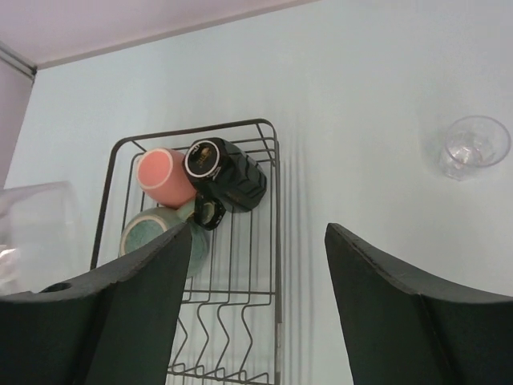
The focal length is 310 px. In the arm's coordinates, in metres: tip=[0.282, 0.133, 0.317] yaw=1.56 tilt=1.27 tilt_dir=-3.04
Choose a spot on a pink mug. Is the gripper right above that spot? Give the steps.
Pink mug: at (163, 180)
Where the gripper would land: (338, 281)
Gap right in the image ~ -0.186 m
Gap up in the image ~ 0.119 m
Image right, in the arm's axes = (cos(yaw), sin(yaw)) = (cos(1.56), sin(1.56)) = (0.011, 1.000)
Image up, in the arm's axes = (-sin(yaw), cos(yaw)) = (-1.000, 0.011)
Move = gap right * image right + gap up * image up = -0.186 * (0.011, 1.000) + 0.119 * (-1.000, 0.011) = (-0.121, -0.185) m
Goal = tip + move = (0.282, 0.133) + (-0.121, -0.185) = (0.161, -0.052) m
Distance to move = sqrt((-0.121)**2 + (-0.185)**2) = 0.221 m
Lined up (within 0.02 m)? 0.221 >= 0.02, so no
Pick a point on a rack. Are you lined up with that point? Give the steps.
Rack: at (228, 328)
Where the gripper would land: (338, 281)
Gap right in the image ~ -0.155 m
Gap up in the image ~ -0.058 m
Image right, in the arm's axes = (cos(yaw), sin(yaw)) = (cos(1.56), sin(1.56)) = (0.011, 1.000)
Image up, in the arm's axes = (-sin(yaw), cos(yaw)) = (-1.000, 0.011)
Move = gap right * image right + gap up * image up = -0.155 * (0.011, 1.000) + (-0.058) * (-1.000, 0.011) = (0.056, -0.156) m
Goal = tip + move = (0.282, 0.133) + (0.056, -0.156) = (0.338, -0.023) m
Distance to move = sqrt(0.056**2 + (-0.156)**2) = 0.166 m
Lined up (within 0.02 m)? 0.166 >= 0.02, so no
